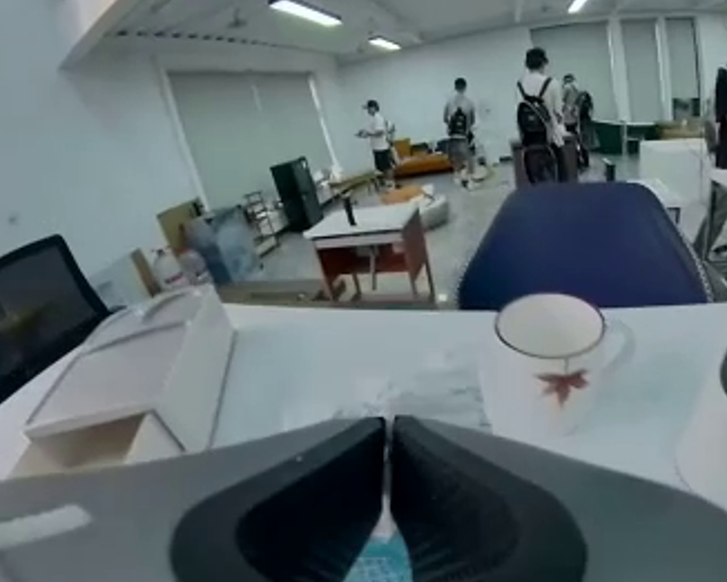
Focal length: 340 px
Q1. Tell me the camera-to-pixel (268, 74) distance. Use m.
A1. 4.60 m

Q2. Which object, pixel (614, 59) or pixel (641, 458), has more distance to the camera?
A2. pixel (614, 59)

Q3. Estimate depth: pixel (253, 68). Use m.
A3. 4.14 m

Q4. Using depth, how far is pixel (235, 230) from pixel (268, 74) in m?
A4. 3.00 m

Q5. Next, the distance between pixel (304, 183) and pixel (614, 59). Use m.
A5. 5.58 m

